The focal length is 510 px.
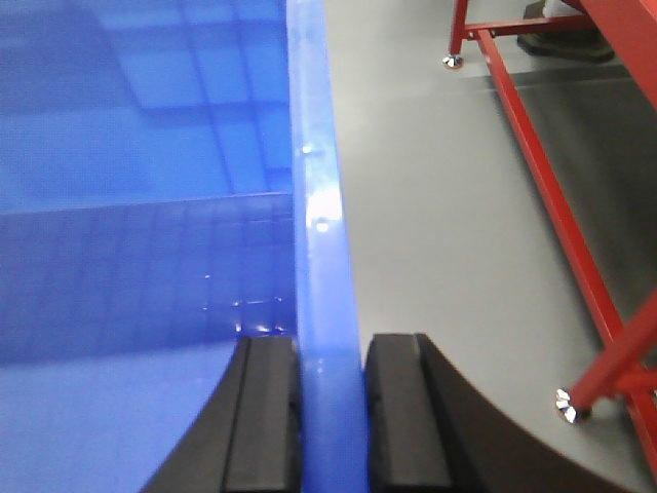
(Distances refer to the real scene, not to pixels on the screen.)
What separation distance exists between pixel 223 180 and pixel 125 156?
5.9 centimetres

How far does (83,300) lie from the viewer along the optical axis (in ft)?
1.008

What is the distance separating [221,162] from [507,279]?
85.8 centimetres

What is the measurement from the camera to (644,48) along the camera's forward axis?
0.809 meters

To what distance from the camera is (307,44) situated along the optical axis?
0.503 feet

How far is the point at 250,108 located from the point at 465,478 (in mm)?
238

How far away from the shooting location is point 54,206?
12.84 inches

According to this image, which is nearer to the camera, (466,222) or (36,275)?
(36,275)

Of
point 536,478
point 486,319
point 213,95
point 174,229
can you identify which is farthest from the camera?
point 486,319

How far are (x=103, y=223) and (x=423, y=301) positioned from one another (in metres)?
0.879

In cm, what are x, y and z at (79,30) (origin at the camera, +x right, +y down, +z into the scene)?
(-12.3, -10.1, 25.7)

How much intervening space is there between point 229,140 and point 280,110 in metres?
0.035

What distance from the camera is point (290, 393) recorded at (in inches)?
3.63

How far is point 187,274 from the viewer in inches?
12.29

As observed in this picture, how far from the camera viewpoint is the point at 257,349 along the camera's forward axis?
9.4 cm

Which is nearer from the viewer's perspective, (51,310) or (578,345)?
(51,310)

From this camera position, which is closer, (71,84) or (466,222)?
(71,84)

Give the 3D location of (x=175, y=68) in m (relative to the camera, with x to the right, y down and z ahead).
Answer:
(-0.076, -0.082, 0.258)

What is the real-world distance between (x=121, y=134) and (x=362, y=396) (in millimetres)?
229

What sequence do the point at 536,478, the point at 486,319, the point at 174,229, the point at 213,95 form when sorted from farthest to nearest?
the point at 486,319 > the point at 174,229 > the point at 213,95 > the point at 536,478

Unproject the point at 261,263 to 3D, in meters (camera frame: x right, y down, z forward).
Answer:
(-0.040, 0.020, 0.315)

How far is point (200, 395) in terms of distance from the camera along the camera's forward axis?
282 millimetres

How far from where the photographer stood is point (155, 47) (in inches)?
10.31
